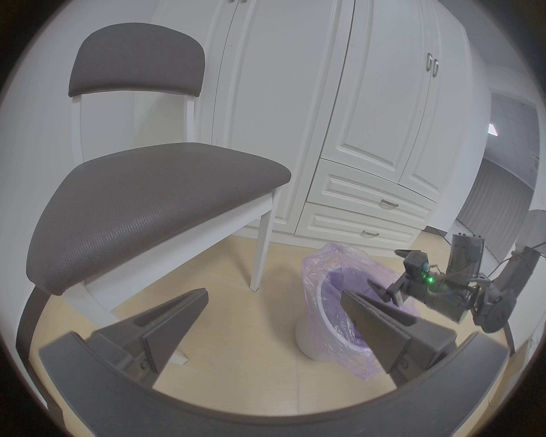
(1) Of the surface at 279,294 and the surface at 272,169, which one is farther from the camera? Answer in a sentence.
Solution: Ranking the surface at 272,169 and the surface at 279,294 by depth, the farther comes out as the surface at 279,294.
(2) Range to the surface at 297,288? Answer in a sentence.
Solution: The surface at 297,288 has a depth from the camera of 54.5 centimeters.
(3) Let me know the depth of the surface at 312,103. Answer in a sentence.
Solution: Along the camera's viewing axis, the surface at 312,103 is 40.1 centimeters out.
(4) What is the range offset of the surface at 277,319 behind the surface at 310,318? Answer in a sentence.
Solution: The surface at 277,319 is more remote from the camera than the surface at 310,318 by 16.1 centimeters.
